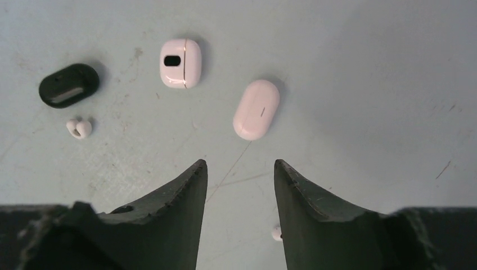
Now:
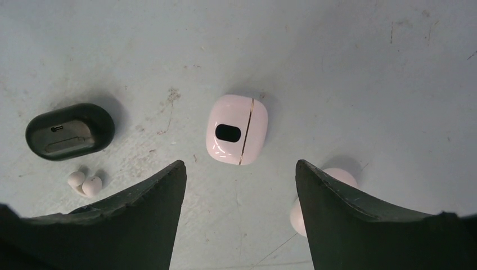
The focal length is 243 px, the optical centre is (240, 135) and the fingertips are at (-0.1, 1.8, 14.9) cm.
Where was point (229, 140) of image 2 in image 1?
[173, 65]
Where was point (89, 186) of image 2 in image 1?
[82, 128]
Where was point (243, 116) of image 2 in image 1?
[180, 48]
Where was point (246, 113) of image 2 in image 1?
[182, 46]
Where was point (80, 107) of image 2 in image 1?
[74, 65]
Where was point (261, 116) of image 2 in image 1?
[193, 47]
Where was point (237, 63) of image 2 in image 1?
[176, 24]
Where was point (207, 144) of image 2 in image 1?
[162, 78]
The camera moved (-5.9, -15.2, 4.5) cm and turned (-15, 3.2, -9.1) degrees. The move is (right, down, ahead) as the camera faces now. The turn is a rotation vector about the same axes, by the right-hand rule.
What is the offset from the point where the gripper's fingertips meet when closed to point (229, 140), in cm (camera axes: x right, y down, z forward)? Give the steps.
Match in image 1: (173, 65)
Lens distortion: small
Without the rotation = (173, 65) rotated by (15, -3.2, 9.1) degrees = (168, -26)
Parallax in y = -26 - 140 = -166 px
Pixels from centre = -26 - 135 = -161 px
Depth = (focal length * move down - pixels from centre * move ahead) / parallax = (243 * (-15.2) - (-161) * 4.5) / (-166) = (-3693.6 - (-724.5)) / (-166) = -2969.1 / (-166) = 17.9 cm
Right of the camera = (x - centre x) * depth / focal length = (229 - 240) * 17.9 / 243 = -0.8 cm
Down from the camera = (y - centre y) * depth / focal length = (140 - 135) * 17.9 / 243 = 0.4 cm
From the fingertips = (right, down, depth) - fingertips = (-0.8, 0.4, 17.9) - (-0.1, 1.8, 14.9) = (-0.7, -1.4, 3.0) cm
Would the fingertips close on that exact spot? no
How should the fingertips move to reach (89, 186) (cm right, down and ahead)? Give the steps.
Match in image 1: (82, 128)
Lens distortion: small
Without the rotation = (82, 128) rotated by (15, -3.2, 9.1) degrees = (61, 32)
Parallax in y = 32 - 186 = -154 px
Pixels from centre = 32 - 135 = -103 px
Depth = (focal length * move down - pixels from centre * move ahead) / parallax = (243 * (-15.2) - (-103) * 4.5) / (-154) = (-3693.6 - (-463.5)) / (-154) = -3230.1 / (-154) = 21.0 cm
Right of the camera: about -13.2 cm
Down from the camera: about 4.5 cm
From the fingertips = (right, down, depth) - fingertips = (-13.2, 4.5, 21.0) - (-0.1, 1.8, 14.9) = (-13.1, 2.7, 6.1) cm
Would the fingertips close on that exact spot? no
